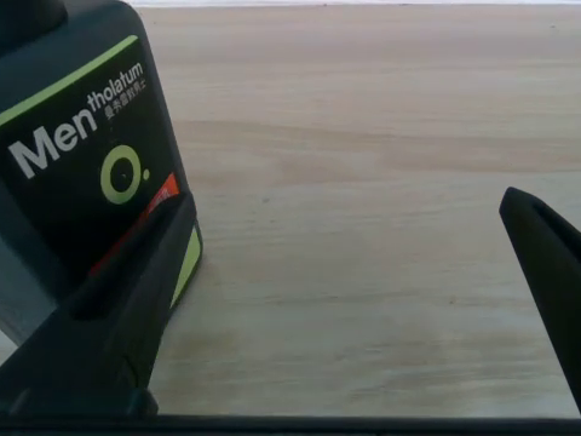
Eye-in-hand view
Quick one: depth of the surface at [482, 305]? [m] 0.151 metres.
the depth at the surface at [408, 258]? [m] 0.169 metres.
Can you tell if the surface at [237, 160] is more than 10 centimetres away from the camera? Yes.
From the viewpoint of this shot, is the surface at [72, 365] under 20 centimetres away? Yes.
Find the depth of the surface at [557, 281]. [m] 0.087 metres.
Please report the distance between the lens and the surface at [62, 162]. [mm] 91 millimetres.
